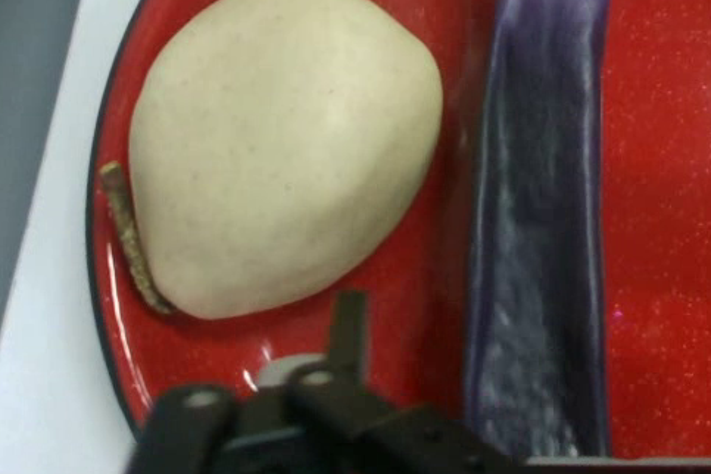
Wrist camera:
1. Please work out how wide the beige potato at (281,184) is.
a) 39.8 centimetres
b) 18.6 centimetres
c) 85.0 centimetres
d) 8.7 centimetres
d
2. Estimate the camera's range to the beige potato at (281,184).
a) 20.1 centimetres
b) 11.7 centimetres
a
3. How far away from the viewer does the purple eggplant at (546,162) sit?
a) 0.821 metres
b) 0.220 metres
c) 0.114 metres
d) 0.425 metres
b
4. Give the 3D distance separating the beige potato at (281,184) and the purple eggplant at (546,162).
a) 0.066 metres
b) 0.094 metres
a
